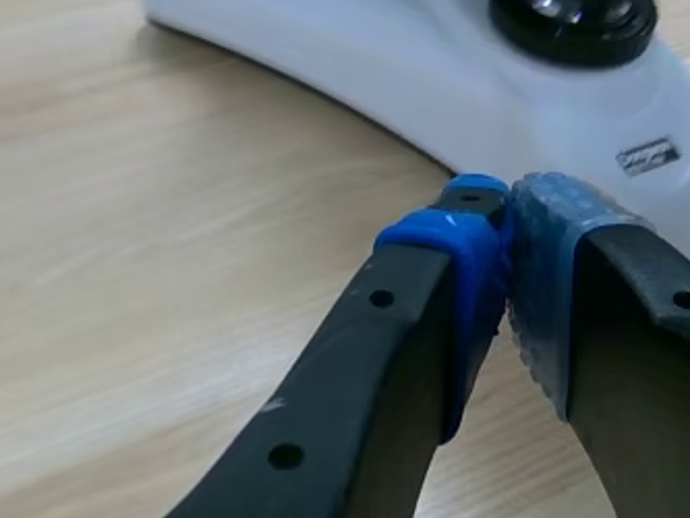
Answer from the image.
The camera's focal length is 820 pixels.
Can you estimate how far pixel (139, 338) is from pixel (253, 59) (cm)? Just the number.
16.4

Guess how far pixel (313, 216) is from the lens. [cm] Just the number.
33.7

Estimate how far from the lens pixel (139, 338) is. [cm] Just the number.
29.9

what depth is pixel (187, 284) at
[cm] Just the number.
31.5

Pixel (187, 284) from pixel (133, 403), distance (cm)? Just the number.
5.1

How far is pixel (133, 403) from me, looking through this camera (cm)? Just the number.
28.3

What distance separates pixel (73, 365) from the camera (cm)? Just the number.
29.2

